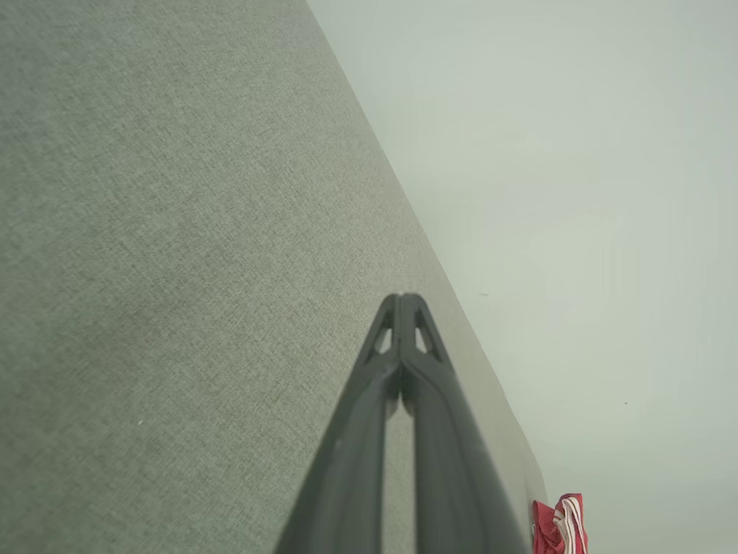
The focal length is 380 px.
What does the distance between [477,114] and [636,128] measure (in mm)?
223

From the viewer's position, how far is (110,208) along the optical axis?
0.134m

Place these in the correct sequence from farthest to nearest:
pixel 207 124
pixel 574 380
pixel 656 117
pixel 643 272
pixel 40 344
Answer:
pixel 574 380 > pixel 643 272 > pixel 656 117 > pixel 207 124 > pixel 40 344

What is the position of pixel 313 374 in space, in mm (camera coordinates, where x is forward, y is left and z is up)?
(198, 29, -51)

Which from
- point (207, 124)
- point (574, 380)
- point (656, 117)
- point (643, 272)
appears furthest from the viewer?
point (574, 380)

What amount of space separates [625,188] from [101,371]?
2.120 feet

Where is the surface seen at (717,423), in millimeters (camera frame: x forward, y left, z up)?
(741, -755, -320)

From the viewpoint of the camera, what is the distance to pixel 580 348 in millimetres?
721

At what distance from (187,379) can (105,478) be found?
3.8 centimetres

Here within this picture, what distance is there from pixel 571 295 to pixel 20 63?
0.733m

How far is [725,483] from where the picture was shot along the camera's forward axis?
799 mm

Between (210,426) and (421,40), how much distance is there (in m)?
0.536

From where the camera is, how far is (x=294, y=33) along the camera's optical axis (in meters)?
0.265

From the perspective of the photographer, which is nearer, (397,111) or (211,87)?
(211,87)

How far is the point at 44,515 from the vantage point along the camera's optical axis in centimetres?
10.6

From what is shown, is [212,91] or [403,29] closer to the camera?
[212,91]

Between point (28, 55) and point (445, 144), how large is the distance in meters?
0.522

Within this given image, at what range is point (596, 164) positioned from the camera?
0.524 m

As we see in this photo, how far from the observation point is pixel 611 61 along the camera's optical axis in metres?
0.450

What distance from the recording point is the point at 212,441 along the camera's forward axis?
0.149 metres

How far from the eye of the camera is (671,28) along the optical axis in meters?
0.411

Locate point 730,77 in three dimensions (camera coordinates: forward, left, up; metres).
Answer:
(0.417, -0.458, 0.254)

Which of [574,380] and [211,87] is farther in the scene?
[574,380]
